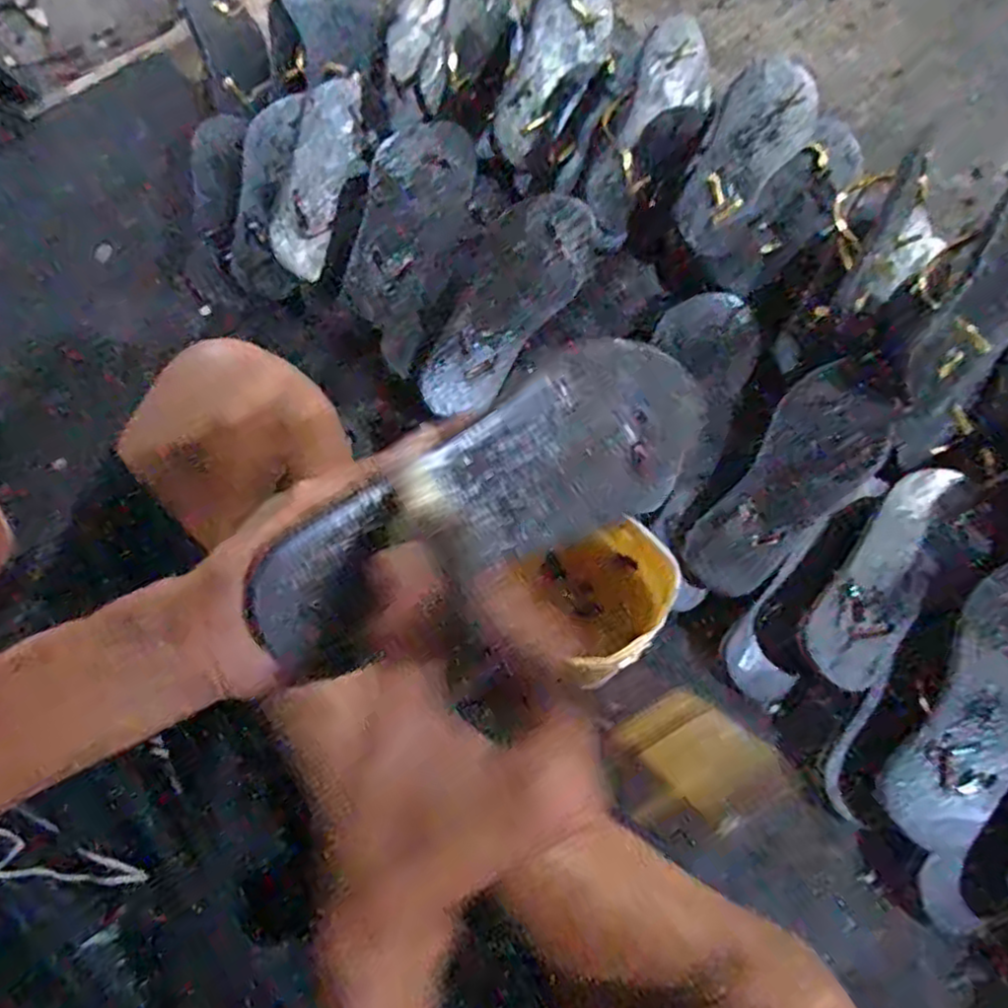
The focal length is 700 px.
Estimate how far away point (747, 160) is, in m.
0.69
